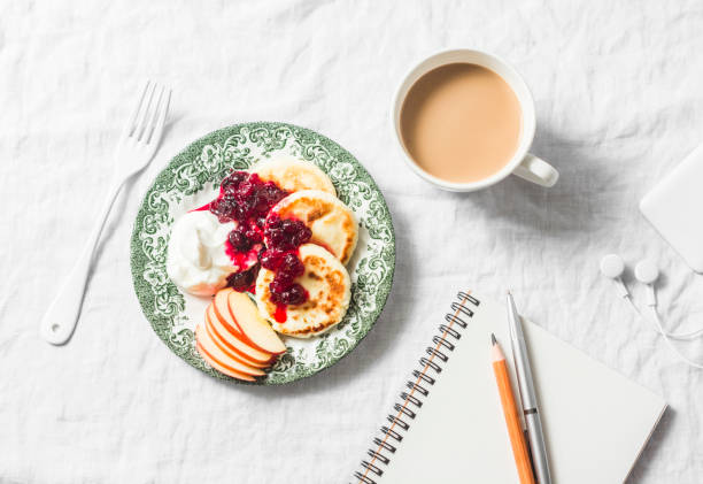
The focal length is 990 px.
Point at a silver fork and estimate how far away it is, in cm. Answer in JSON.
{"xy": [124, 168], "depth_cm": 71.9}
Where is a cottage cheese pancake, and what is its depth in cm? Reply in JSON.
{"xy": [319, 293], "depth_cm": 67.1}
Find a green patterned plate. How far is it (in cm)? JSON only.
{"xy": [205, 185], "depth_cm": 69.0}
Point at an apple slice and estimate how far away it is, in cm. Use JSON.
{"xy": [223, 355], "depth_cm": 66.8}
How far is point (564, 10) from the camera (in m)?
0.713
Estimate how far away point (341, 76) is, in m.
0.722
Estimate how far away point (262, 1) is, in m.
0.733
